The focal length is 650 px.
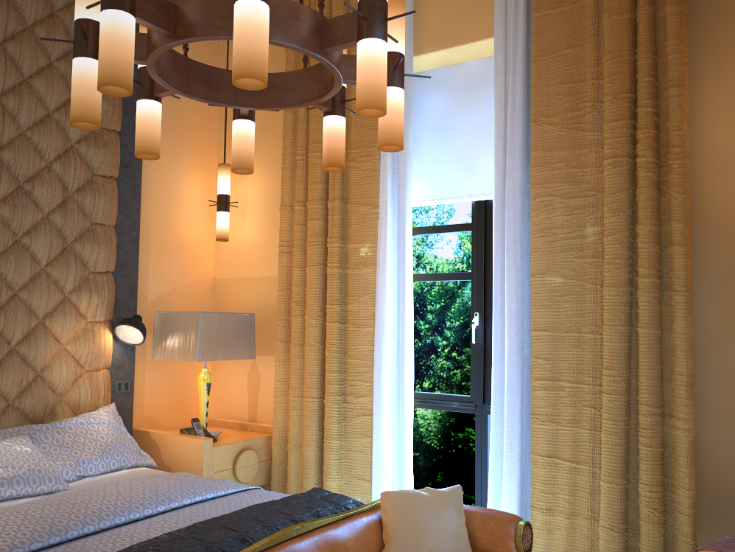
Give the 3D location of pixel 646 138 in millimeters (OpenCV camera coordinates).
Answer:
(1288, -631, 3018)

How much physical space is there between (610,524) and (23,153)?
352cm

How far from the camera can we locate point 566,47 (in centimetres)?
333

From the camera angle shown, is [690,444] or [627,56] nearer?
[690,444]

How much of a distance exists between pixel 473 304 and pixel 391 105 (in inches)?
78.7

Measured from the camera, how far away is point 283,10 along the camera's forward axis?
1854 millimetres

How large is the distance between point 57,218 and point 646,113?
3.15 m

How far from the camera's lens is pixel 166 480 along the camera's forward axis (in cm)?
313

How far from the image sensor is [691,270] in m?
3.07

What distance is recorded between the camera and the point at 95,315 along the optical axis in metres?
3.88

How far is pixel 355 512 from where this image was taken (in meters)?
2.60

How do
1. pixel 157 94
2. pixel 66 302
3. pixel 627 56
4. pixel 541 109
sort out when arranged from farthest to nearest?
1. pixel 66 302
2. pixel 541 109
3. pixel 627 56
4. pixel 157 94

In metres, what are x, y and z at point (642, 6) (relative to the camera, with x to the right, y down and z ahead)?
(1.29, -1.26, 3.09)

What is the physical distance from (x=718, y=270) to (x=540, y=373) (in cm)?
95

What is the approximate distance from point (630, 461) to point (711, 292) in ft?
2.86

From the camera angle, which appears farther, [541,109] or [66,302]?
[66,302]

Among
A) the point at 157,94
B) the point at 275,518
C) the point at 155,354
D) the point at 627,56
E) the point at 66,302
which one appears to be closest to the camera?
the point at 157,94

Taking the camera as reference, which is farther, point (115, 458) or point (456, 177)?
point (456, 177)

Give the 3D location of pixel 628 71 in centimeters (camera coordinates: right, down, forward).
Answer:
(123, -96, 310)

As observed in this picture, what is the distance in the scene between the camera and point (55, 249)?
368cm

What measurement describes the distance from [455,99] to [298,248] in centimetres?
134

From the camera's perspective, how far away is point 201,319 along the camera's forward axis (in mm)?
3876

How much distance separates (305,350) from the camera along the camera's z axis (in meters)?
4.02
